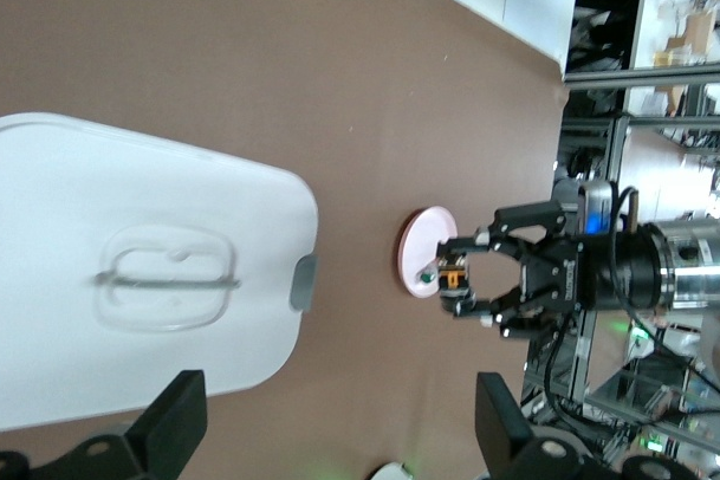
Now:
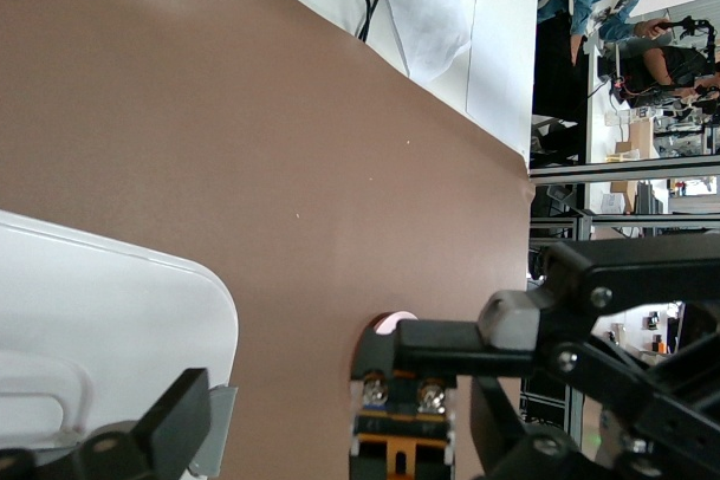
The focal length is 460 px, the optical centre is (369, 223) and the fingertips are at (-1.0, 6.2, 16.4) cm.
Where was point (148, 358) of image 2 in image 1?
[264, 235]
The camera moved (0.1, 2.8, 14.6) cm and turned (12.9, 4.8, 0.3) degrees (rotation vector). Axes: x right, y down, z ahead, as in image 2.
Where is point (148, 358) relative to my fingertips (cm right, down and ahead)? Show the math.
Match in image 1: (264, 235)
Lens distortion: small
Corrected for the turn = (264, 235) rotated by (-12.9, -4.8, -0.3) degrees = (219, 343)
Parallax in x = 219 - 148 = 71 px
Pixels from centre = 219 - 369 = -150 px
Depth = (focal length * move right - pixels from centre * move ahead) / parallax = (460 * 0.1 - (-150) * 14.6) / 71 = (46 - (-2190)) / 71 = 2236 / 71 = 31.5 cm
Right of the camera ≈ -15.3 cm
Down from the camera ≈ 9.3 cm
From the fingertips = (right, down, depth) - fingertips = (-15.3, 9.3, 31.5) - (-1.0, 6.2, 16.4) = (-14.3, 3.1, 15.1) cm
Between the fingers? no
